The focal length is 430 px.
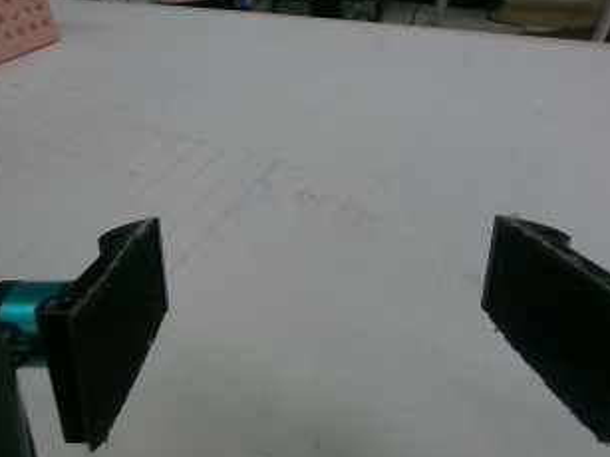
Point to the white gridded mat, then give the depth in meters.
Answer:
(336, 157), 0.267 meters

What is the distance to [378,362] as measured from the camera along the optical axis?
16.4 cm

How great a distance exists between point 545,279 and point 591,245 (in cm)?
15.1

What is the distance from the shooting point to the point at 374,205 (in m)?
0.232

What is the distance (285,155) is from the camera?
0.892 ft

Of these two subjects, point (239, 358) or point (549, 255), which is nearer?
point (549, 255)

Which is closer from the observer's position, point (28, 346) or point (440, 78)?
point (28, 346)

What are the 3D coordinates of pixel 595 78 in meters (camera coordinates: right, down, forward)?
(0.218, -0.113, 0.335)

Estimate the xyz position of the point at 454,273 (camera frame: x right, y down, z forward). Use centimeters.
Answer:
(6.6, 2.0, 19.5)

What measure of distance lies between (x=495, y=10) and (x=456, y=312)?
259.1 cm

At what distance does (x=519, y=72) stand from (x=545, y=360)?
1.080ft

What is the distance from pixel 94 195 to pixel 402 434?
0.678 ft

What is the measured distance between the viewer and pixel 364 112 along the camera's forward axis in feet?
1.017

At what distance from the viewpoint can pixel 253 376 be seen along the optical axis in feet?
0.527

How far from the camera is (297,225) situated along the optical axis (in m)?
0.223

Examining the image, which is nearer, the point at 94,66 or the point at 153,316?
the point at 153,316

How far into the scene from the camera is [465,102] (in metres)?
0.315

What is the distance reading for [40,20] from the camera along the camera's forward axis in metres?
0.445
